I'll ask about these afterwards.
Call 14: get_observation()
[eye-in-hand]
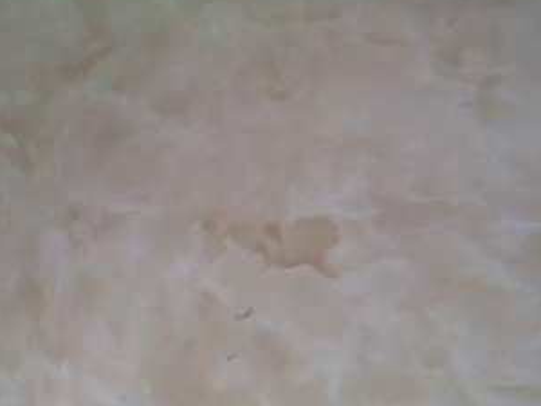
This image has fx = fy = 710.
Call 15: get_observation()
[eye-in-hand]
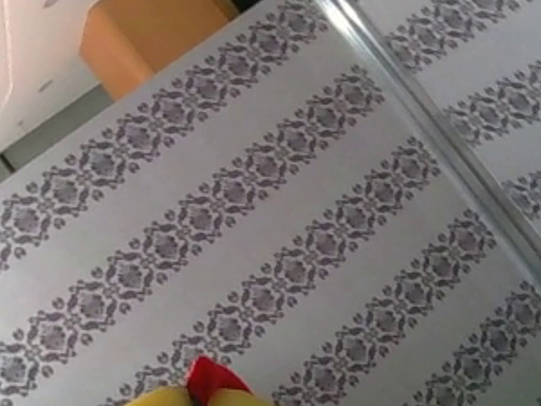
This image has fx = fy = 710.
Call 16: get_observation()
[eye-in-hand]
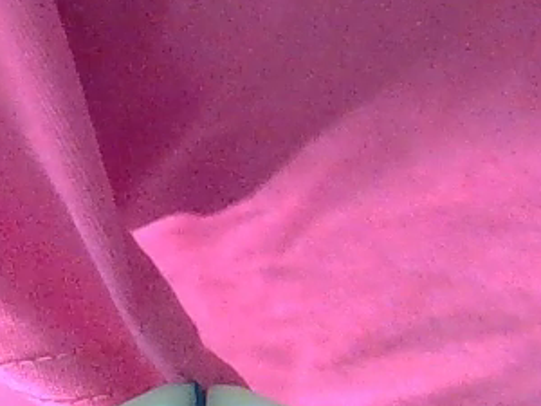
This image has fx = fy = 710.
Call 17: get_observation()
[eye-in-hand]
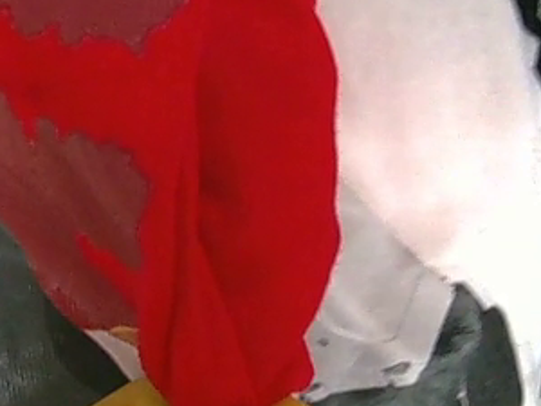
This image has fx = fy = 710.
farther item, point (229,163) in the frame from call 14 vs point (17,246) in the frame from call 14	point (17,246) in the frame from call 14
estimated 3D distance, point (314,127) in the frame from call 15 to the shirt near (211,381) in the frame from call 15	92 cm
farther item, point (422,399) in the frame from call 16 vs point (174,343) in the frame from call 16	point (422,399) in the frame from call 16
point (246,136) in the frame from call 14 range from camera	37 cm
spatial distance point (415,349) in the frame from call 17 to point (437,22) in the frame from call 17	8 cm
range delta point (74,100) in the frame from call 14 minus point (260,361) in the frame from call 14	9 cm
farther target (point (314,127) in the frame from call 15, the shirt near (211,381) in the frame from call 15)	point (314,127) in the frame from call 15
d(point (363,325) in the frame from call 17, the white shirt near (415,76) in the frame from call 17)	6 cm
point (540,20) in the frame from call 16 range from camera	10 cm
